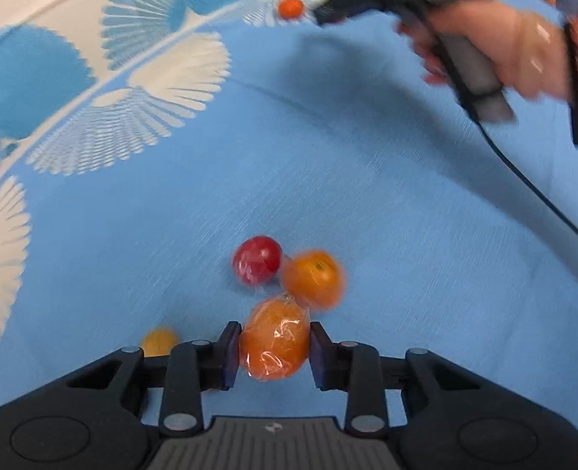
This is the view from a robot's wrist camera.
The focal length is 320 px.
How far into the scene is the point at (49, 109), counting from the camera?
~27.2 cm
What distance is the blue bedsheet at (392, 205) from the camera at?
~22.2 cm
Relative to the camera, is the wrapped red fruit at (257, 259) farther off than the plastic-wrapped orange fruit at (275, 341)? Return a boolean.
true
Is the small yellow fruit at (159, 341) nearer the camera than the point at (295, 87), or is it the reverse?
the small yellow fruit at (159, 341)
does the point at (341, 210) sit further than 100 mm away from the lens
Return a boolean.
true
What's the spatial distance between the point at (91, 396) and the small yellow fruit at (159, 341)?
~12.0 cm
